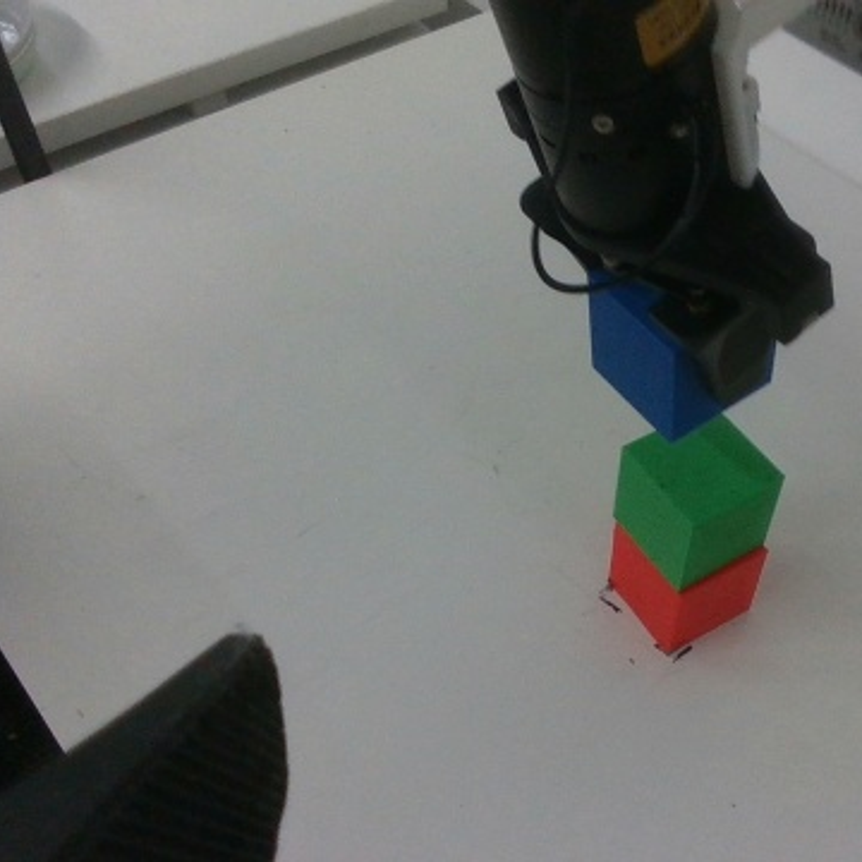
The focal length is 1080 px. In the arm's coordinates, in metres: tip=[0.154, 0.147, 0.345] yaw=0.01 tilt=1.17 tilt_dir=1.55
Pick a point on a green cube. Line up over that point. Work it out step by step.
Green cube: at (695, 499)
Where the gripper would land: below the image
Error right in the image ≈ 0.064 m
Error up in the image ≈ 0.238 m
Image right, in the arm's axes = (cos(yaw), sin(yaw)) = (cos(0.01), sin(0.01)) = (1.000, 0.010)
Image up, in the arm's axes = (-sin(yaw), cos(yaw)) = (-0.010, 1.000)
Move = error right × image right + error up × image up = 0.064 × (1.000, 0.010) + 0.238 × (-0.010, 1.000) = (0.062, 0.239) m
Goal = tip + move = (0.154, 0.147) + (0.062, 0.239) = (0.216, 0.386) m
Length of the move = √(0.062² + 0.239²) = 0.247 m
Lined up before the move (within 0.02 m)? 0.247 ≥ 0.02, so no
